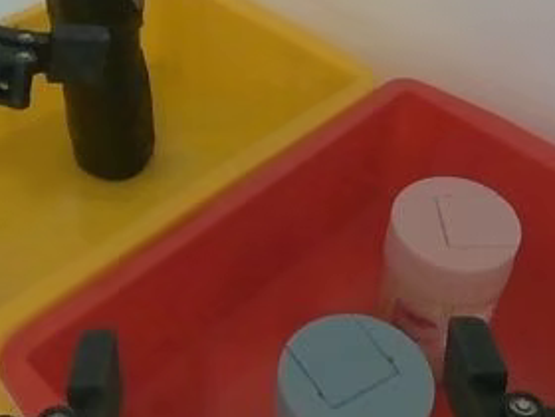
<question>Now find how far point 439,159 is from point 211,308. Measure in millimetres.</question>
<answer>Roughly 128 mm</answer>
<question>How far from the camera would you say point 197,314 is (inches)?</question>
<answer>Roughly 13 in</answer>
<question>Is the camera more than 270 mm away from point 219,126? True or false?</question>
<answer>True</answer>
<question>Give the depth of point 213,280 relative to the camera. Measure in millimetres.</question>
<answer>Roughly 320 mm</answer>
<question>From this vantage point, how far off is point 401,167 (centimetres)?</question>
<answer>Roughly 39 cm</answer>
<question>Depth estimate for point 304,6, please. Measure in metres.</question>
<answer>Roughly 0.44 m</answer>
